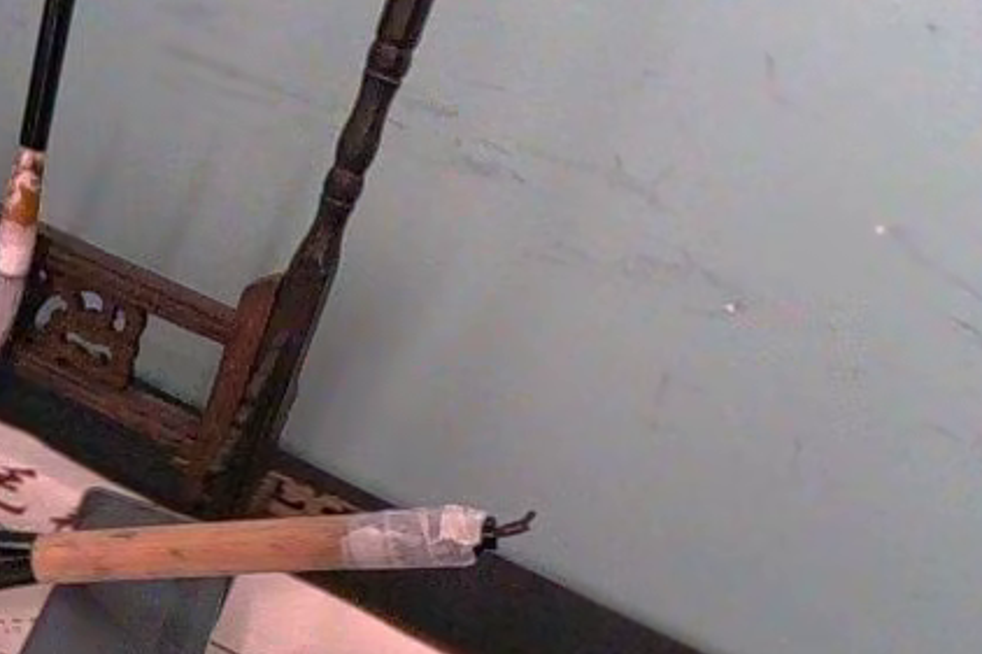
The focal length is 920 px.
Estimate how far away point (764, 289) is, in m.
0.377
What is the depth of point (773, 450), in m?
0.400
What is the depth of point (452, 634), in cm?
38.0
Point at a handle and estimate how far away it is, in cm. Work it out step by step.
Pixel: (424, 536)
Edge pixels: (33, 553), (488, 535)
Apparent size = √((488 - 33)² + (553 - 535)²) = 455 px
True size ≈ 11.5 cm
Depth = focal length · true size / apparent size = 920 · 11.5 / 455 = 23.3 cm
